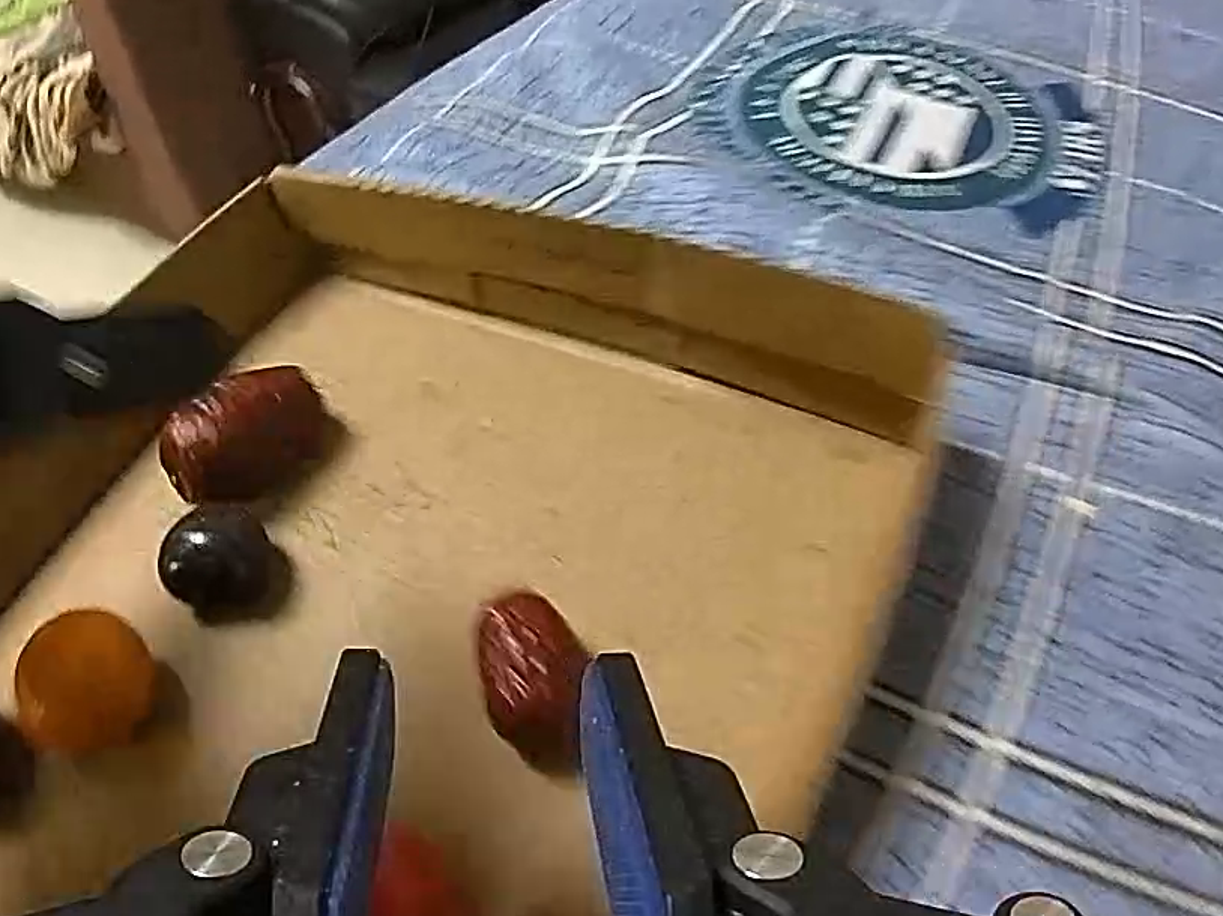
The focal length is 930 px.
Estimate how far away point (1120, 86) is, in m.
0.28
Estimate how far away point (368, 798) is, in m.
0.09
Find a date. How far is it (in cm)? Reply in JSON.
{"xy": [529, 671], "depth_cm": 16.7}
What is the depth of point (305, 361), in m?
0.26
